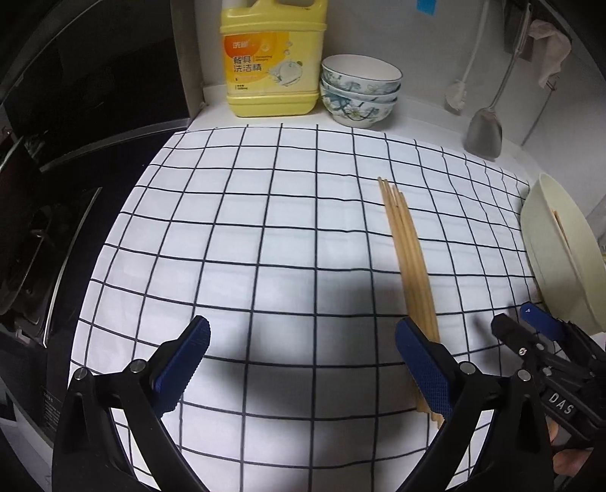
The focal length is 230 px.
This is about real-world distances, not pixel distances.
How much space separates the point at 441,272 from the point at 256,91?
12.74 inches

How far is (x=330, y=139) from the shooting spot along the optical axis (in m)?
0.269

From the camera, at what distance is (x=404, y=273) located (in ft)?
0.613

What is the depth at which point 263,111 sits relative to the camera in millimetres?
299

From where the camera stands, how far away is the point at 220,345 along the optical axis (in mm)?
151

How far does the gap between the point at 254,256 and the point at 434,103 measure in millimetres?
440

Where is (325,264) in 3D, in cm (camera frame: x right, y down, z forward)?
(1.8, 1.0, 19.0)

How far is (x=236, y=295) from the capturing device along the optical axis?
17.2 cm

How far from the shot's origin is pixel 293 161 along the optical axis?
25.0 centimetres

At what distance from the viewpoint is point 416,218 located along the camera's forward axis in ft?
0.733

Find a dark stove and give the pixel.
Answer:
[57, 212]

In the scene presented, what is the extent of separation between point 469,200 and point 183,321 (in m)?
0.354

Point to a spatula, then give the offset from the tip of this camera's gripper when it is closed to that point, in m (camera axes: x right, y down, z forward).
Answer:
[485, 133], offset (0.326, -0.249, 0.146)

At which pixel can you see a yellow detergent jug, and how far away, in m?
(271, 64), 0.230 m

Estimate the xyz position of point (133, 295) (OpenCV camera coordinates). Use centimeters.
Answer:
(-14.3, 3.6, 15.6)

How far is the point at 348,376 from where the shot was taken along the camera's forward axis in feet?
0.477

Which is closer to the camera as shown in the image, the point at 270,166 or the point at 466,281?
the point at 466,281

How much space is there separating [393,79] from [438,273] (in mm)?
261

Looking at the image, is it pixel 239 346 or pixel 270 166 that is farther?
pixel 270 166

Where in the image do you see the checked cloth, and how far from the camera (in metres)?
(265, 246), 0.196 metres

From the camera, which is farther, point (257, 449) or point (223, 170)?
point (223, 170)
